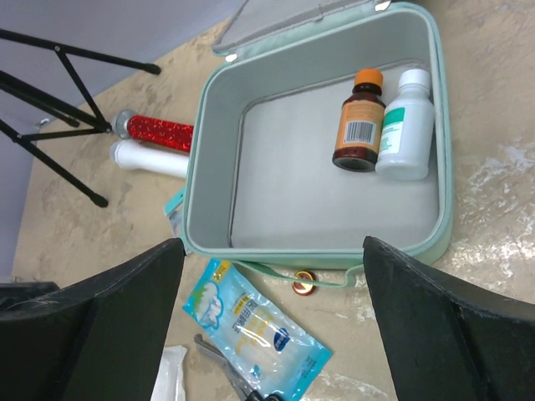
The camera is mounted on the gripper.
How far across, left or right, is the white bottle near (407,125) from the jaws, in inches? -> It's 4.6 inches to the right.
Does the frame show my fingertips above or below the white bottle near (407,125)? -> The fingertips appear below the white bottle near (407,125) in the frame.
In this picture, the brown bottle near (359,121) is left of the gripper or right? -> Right, as far as I can tell.
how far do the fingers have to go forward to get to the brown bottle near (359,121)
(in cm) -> Approximately 17.9 centimetres.
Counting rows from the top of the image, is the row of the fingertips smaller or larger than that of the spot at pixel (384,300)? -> The row number is smaller for the fingertips.
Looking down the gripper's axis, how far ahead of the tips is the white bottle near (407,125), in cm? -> I'd say 15.5 centimetres.
